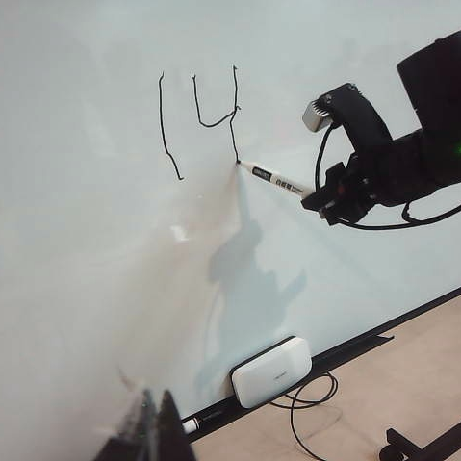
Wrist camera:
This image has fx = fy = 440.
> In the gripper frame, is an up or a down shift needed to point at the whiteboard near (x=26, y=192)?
It's down in the gripper's frame.
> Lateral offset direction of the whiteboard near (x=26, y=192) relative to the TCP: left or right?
Left.
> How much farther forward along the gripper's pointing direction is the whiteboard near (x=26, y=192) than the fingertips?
The whiteboard near (x=26, y=192): 36.2 centimetres.
